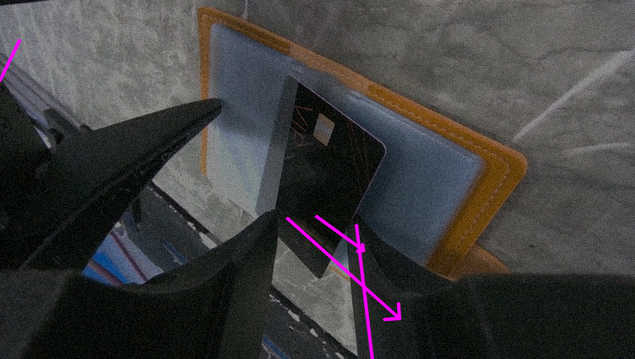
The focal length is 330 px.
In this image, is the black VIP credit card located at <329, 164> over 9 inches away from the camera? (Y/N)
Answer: N
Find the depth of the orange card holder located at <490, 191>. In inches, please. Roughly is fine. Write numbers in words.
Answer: Four inches
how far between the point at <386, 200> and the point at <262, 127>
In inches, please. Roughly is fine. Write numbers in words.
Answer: Three inches
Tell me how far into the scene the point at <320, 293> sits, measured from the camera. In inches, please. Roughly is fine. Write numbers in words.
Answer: Eight inches
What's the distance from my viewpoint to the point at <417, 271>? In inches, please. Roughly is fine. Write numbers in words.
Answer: Three inches
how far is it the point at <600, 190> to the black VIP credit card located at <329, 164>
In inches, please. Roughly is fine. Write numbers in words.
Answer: Three inches
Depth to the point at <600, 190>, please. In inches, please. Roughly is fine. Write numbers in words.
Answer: Four inches
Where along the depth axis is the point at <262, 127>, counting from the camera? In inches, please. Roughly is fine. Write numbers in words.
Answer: Six inches
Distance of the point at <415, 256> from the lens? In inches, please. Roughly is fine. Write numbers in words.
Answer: Five inches
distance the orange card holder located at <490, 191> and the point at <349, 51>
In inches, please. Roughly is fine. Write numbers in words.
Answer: Three inches
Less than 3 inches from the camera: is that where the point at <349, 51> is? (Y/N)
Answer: N
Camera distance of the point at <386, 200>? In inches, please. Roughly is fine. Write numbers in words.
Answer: Five inches
